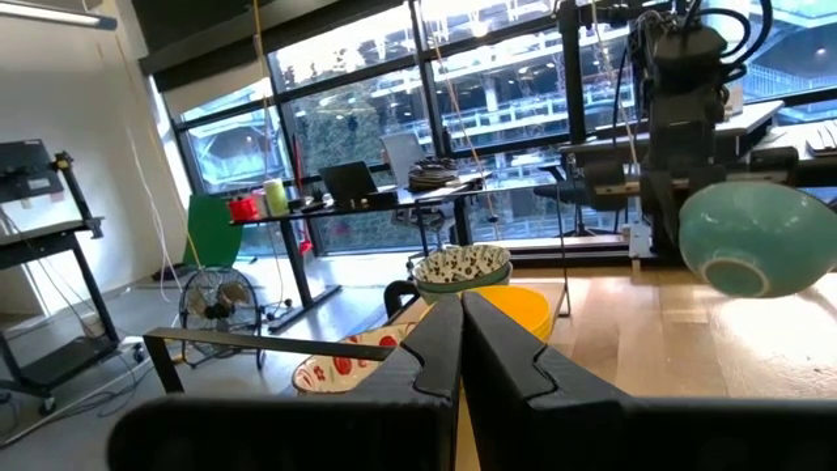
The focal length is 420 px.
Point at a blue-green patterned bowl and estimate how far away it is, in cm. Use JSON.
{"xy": [756, 226], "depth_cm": 33.1}
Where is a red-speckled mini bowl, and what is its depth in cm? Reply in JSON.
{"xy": [327, 374], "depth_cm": 33.4}
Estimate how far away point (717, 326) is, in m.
0.485
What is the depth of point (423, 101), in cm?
337.3
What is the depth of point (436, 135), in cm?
338.6
